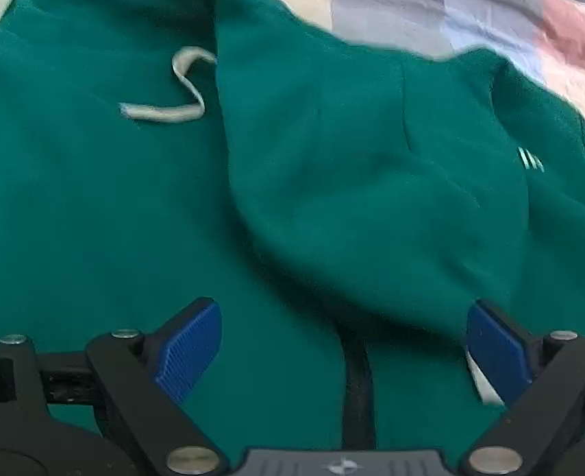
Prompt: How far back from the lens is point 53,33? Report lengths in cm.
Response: roughly 39.2 centimetres

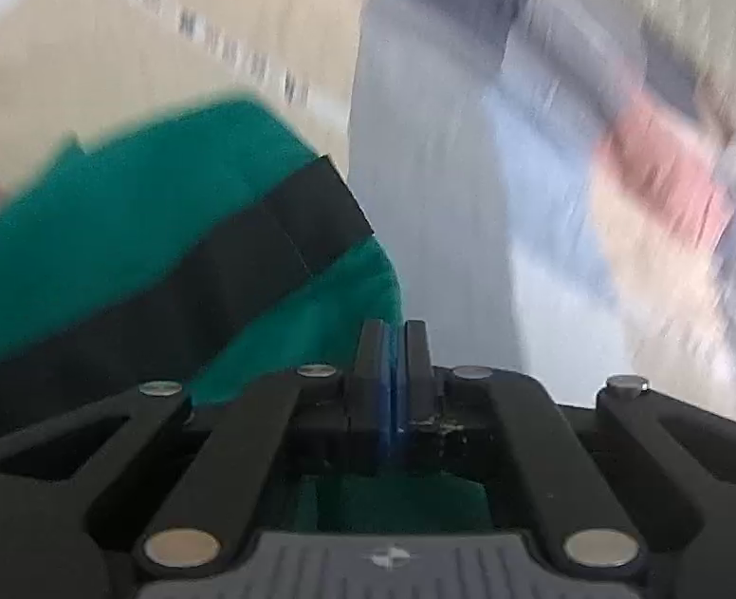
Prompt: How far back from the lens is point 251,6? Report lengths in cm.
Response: roughly 52.5 centimetres

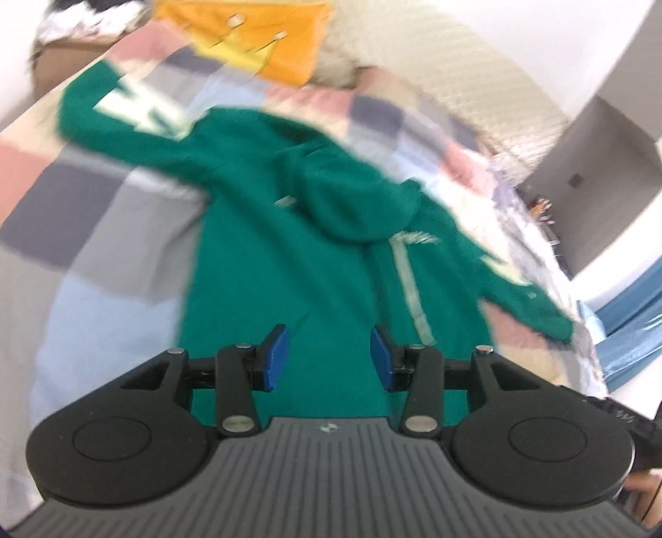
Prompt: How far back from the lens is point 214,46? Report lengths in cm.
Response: roughly 76.0 centimetres

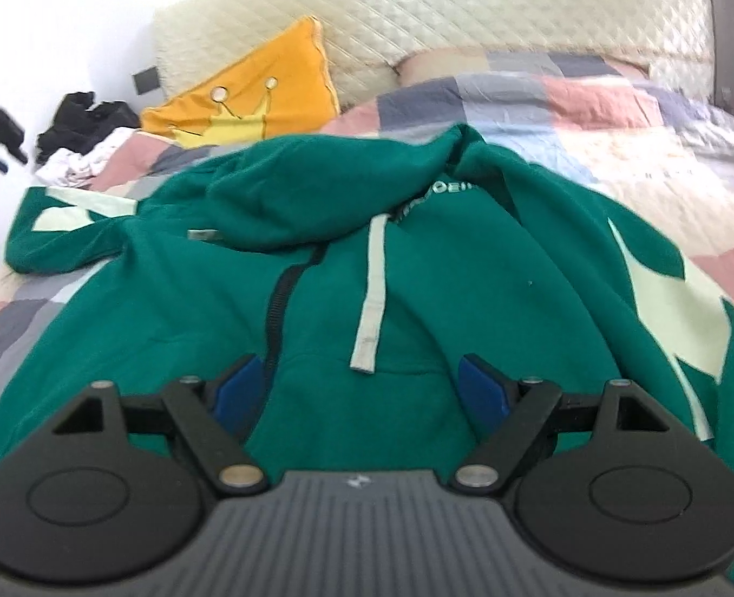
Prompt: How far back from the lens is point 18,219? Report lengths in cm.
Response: roughly 50.9 centimetres

